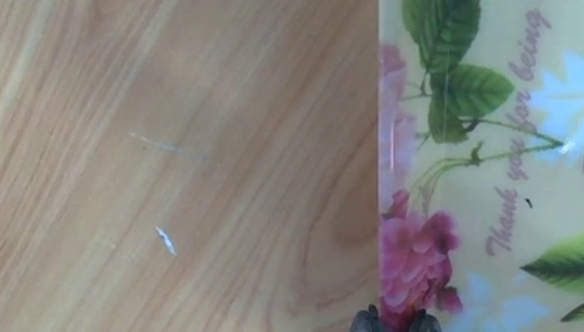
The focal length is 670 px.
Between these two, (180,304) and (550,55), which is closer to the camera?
(550,55)

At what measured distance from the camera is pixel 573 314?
0.447 feet

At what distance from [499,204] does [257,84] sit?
0.178ft

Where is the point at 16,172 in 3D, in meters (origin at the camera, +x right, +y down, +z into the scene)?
(-0.060, 0.002, 0.162)

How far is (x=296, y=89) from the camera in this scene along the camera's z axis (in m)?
0.139

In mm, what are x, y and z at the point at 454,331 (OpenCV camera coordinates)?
(36, 37, 143)

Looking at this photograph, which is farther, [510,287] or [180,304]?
[180,304]

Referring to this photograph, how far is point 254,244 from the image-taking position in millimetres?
154

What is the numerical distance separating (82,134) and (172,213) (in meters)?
0.025

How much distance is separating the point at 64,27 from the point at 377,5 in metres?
0.063

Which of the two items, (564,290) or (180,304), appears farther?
(180,304)

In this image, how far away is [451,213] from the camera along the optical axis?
13.5 cm

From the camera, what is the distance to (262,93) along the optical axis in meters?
0.141

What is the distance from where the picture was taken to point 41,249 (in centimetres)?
16.8

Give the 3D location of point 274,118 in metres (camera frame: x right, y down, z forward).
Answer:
(-0.003, -0.009, 0.142)

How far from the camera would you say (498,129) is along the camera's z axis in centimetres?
12.7

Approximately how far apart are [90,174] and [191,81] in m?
0.033

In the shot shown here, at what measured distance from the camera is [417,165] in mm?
133

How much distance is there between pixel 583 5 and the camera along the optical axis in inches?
4.54

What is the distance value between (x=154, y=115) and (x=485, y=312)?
0.082m

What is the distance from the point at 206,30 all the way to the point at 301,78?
0.067ft
